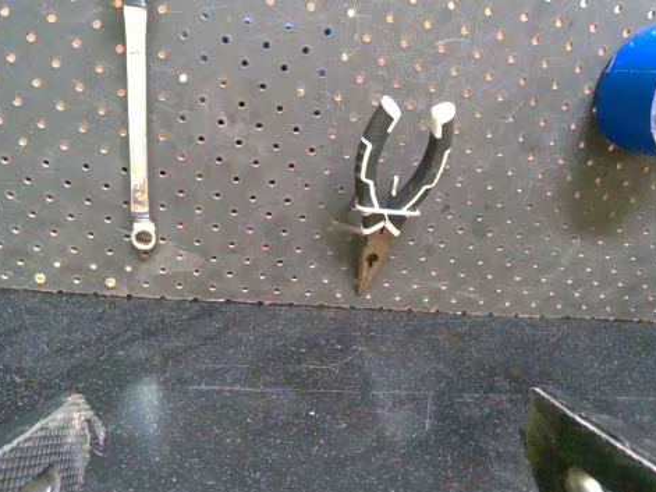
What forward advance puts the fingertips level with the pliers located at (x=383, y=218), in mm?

About 229 mm along the axis.

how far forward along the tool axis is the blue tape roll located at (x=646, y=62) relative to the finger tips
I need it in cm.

About 25.1 cm, forward only.

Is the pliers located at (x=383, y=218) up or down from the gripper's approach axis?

For pointing at the pliers located at (x=383, y=218), the required vertical shift in the gripper's frame is down.

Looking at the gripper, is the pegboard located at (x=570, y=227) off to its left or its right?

Should be right.

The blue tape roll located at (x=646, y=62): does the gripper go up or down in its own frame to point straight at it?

It's up.

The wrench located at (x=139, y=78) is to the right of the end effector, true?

no

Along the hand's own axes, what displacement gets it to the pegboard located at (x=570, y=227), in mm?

Shift 209 mm to the right, 74 mm down and 284 mm forward.

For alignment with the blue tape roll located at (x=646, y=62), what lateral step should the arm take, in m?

Close to 0.207 m to the right.

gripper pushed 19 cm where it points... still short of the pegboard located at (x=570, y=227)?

yes

